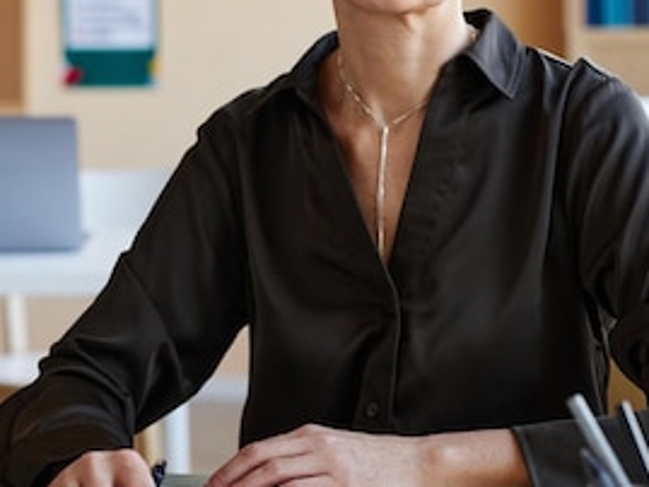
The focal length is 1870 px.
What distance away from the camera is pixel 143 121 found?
5.87 meters

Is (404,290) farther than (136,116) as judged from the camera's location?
No

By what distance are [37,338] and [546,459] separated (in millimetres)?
4592

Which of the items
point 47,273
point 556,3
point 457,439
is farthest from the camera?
point 556,3

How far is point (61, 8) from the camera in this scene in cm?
584

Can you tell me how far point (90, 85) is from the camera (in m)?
5.87

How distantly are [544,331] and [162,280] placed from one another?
14.2 inches

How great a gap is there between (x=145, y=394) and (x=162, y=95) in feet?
13.7

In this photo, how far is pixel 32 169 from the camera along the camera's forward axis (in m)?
3.13

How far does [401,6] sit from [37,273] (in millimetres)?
1413

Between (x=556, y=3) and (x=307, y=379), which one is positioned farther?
(x=556, y=3)

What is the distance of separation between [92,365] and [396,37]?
42 centimetres

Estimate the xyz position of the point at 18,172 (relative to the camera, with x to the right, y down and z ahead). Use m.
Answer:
(-0.52, -0.12, 3.13)

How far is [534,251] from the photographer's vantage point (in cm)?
173

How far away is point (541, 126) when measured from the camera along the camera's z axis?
1.75 m

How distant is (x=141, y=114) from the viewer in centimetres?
586

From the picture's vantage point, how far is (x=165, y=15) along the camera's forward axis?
19.0 ft

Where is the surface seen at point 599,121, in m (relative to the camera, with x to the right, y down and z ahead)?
(0.25, -0.11, 1.73)

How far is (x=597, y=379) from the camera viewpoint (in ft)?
5.92

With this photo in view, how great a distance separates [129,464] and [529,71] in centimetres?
60

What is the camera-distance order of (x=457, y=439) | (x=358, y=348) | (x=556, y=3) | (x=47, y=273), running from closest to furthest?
(x=457, y=439) < (x=358, y=348) < (x=47, y=273) < (x=556, y=3)

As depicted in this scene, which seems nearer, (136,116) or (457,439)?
(457,439)

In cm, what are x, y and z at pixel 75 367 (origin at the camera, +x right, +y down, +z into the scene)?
(-22, 11, 169)
